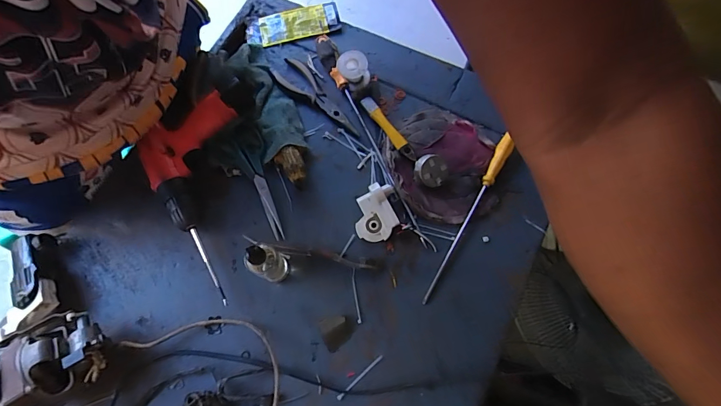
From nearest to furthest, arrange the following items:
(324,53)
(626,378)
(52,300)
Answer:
(52,300)
(324,53)
(626,378)

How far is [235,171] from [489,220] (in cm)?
40.0

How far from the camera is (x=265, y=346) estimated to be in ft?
1.686

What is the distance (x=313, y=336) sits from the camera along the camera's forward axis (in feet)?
1.703

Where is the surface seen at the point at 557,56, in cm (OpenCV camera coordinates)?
(12.6, -9.4, 24.1)

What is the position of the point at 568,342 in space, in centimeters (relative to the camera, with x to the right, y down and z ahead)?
(47.5, 32.0, 85.9)

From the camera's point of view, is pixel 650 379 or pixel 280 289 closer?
pixel 280 289

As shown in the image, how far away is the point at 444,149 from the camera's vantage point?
0.593 meters

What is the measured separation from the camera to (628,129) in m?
0.202

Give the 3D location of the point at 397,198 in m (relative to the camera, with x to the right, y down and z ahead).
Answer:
(0.056, -0.006, 0.572)

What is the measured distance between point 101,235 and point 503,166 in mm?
624

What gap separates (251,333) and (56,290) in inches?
10.74

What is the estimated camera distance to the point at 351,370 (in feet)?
1.661

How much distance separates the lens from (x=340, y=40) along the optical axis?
0.693 meters

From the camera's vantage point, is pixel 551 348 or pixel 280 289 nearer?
pixel 280 289

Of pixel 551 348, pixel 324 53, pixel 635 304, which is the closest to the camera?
pixel 635 304

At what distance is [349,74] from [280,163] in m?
0.189

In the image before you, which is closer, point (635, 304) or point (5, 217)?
point (635, 304)

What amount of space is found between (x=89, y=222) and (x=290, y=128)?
34.1cm

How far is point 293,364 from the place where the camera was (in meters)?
0.509

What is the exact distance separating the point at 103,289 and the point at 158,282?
0.258 feet

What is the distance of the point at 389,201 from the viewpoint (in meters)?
0.547

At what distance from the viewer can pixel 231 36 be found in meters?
0.702
